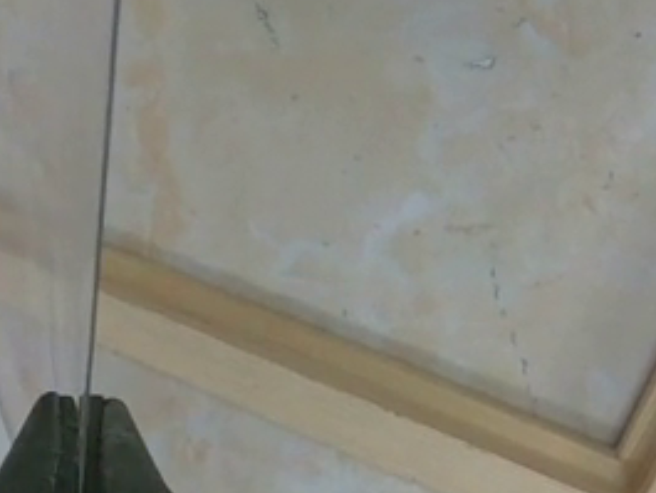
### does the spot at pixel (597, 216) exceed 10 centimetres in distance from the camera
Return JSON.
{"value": true}

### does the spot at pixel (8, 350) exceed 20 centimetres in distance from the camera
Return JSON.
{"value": true}

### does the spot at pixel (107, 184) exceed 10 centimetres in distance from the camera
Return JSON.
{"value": true}

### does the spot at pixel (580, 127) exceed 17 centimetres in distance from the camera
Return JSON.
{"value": true}

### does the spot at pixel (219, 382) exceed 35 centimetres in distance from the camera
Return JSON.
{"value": false}

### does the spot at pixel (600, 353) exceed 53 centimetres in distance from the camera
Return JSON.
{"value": false}

